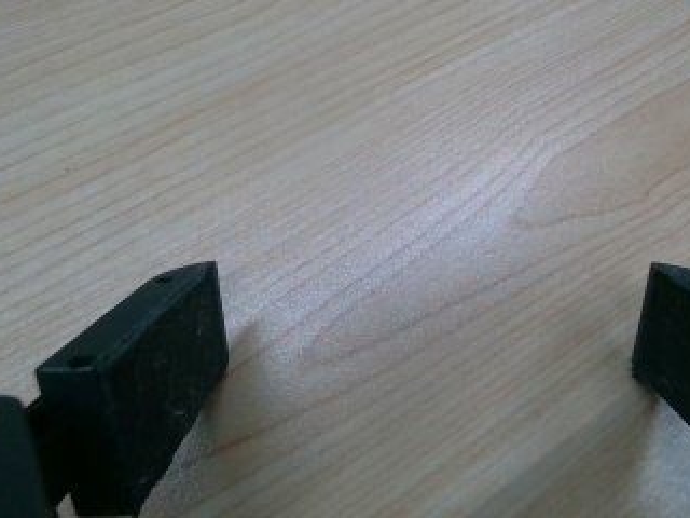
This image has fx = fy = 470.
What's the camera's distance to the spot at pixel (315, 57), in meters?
0.144 m.

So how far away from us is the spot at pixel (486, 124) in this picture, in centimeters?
12.8 cm.

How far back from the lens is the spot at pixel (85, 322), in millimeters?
109 mm.

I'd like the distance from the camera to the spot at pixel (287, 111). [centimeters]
13.5 cm.

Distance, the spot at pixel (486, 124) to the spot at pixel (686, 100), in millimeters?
60 mm.

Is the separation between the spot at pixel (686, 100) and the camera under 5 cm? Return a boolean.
False

